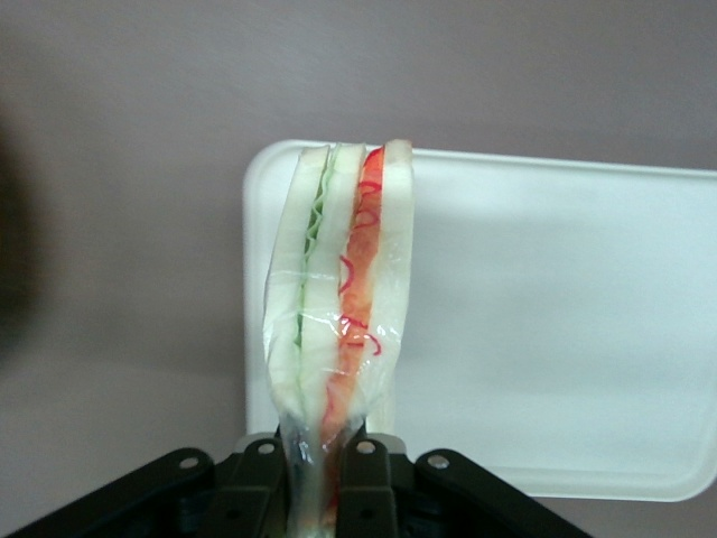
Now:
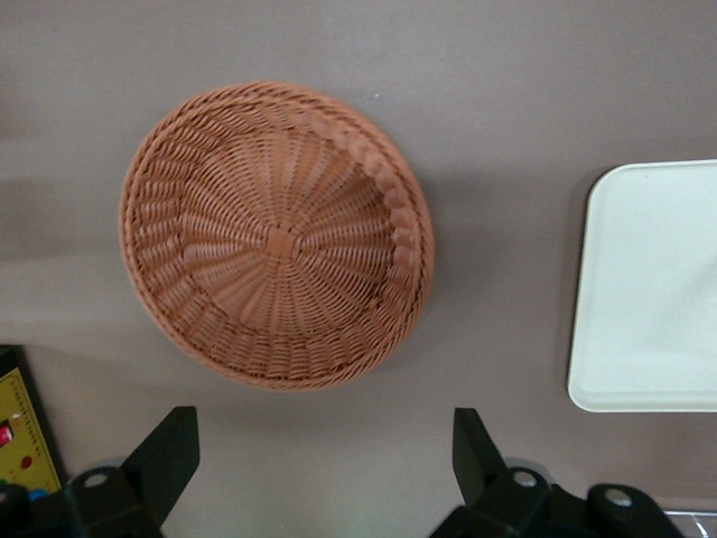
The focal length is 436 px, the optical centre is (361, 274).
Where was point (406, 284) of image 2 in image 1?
out of view
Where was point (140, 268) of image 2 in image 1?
out of view
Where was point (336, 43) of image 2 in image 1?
out of view
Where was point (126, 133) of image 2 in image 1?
out of view
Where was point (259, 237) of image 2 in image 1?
out of view
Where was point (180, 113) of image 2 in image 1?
out of view
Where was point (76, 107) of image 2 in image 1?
out of view
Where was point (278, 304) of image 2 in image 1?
out of view
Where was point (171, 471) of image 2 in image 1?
on the gripper
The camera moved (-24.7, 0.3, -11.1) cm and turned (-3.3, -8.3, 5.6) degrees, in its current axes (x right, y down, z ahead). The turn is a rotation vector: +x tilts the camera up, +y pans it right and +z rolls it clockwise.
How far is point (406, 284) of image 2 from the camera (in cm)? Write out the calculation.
In image 1: out of view, so can't triangulate
Depth ≈ 40.7 cm
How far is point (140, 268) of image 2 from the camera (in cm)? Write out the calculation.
In image 1: out of view, so can't triangulate
Depth ≈ 41.9 cm
